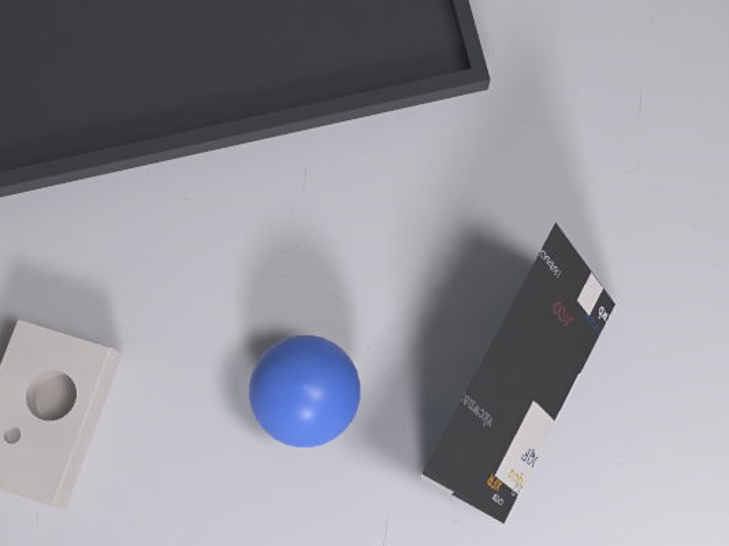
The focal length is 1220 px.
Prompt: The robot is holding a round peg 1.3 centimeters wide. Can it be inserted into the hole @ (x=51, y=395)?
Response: Yes

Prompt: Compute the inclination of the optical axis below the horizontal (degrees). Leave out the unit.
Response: 78

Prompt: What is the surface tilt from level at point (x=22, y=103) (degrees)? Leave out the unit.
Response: 0

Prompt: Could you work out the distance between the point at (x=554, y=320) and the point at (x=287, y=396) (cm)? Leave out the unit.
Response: 12.2

